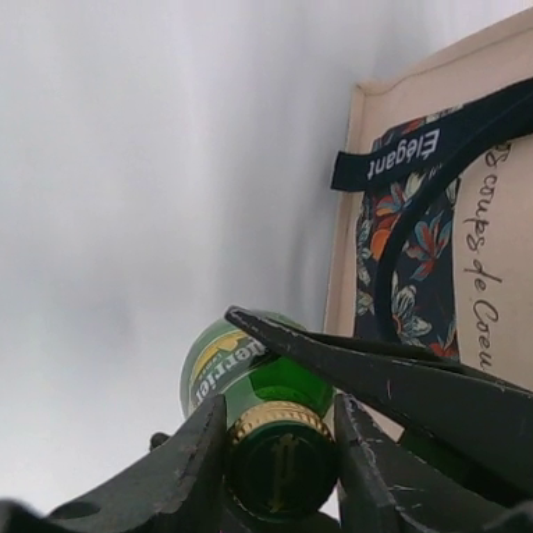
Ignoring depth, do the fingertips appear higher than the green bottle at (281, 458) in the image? Yes.
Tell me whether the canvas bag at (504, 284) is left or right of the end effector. Right.
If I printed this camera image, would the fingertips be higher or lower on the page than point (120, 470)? Higher.
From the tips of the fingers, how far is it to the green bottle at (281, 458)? 0.023 m.
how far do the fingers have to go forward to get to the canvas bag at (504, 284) 0.148 m.
